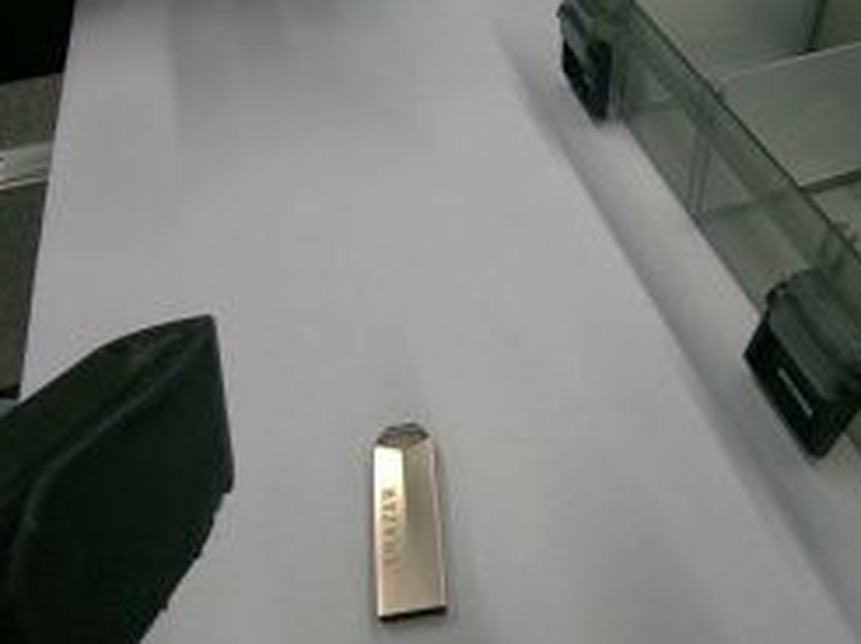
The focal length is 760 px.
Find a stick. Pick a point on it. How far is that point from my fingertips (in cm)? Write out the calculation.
Where the fingertips would meet: at (590, 340), depth ~ 11.2 cm
Stick: at (411, 519), depth ~ 14.7 cm
Forward = object depth - fingertip depth = 14.7 - 11.2 = 3.5 cm
Right of the fingertips ~ -3.2 cm
Down from the fingertips ~ 3.7 cm
Straight-line distance = sqrt(forward**2 + right**2 + down**2) = sqrt(3.5**2 + (-3.2)**2 + 3.7**2) = 6.0 cm
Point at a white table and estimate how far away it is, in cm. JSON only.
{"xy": [316, 141], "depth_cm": 23.0}
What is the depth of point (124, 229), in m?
0.21
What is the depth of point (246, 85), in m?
0.25
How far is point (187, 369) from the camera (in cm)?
7.5
